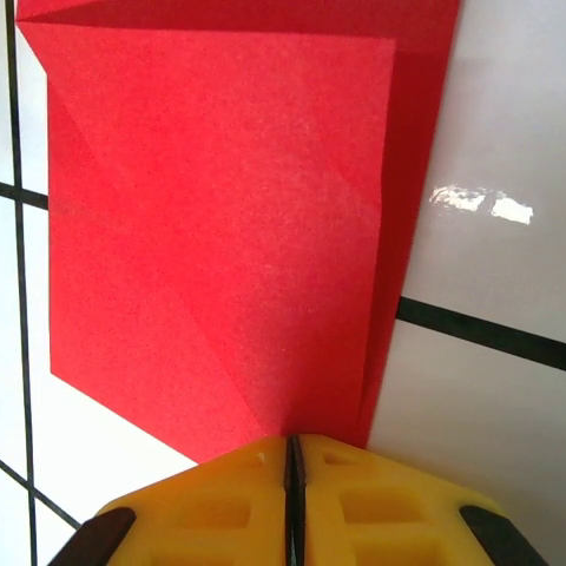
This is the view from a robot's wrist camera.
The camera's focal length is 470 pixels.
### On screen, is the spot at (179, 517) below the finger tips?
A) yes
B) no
A

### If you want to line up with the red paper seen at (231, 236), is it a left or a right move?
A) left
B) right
A

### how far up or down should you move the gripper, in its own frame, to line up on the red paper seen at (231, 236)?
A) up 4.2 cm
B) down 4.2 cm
A

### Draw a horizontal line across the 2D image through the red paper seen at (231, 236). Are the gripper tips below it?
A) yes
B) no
A

